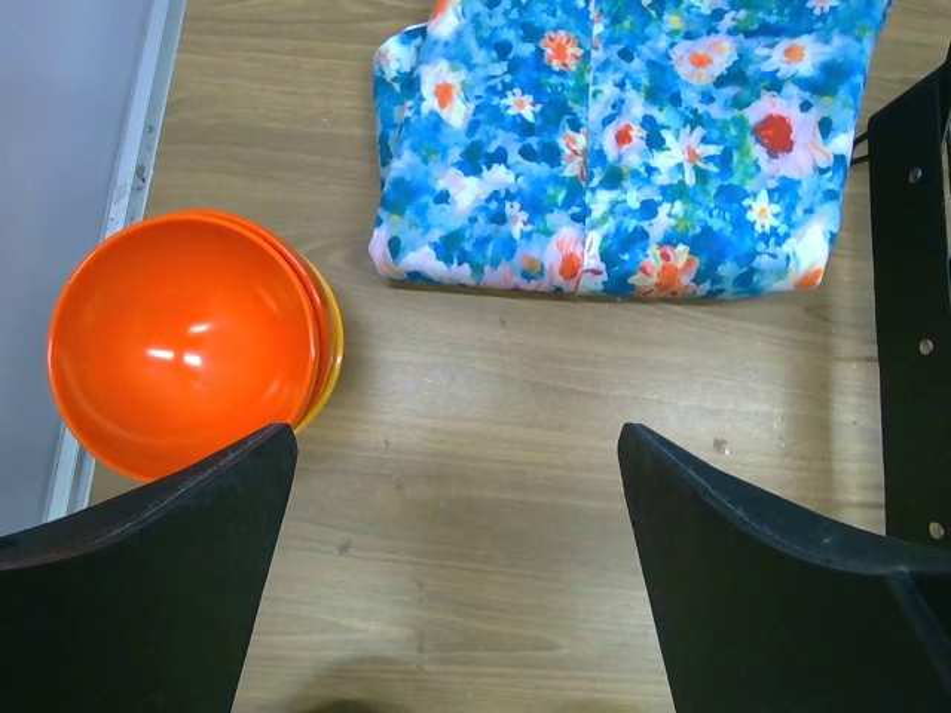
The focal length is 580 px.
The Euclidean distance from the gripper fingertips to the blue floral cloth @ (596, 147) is 236 millimetres.
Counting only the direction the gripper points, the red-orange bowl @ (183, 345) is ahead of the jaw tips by 93 millimetres.
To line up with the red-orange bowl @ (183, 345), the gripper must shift left.
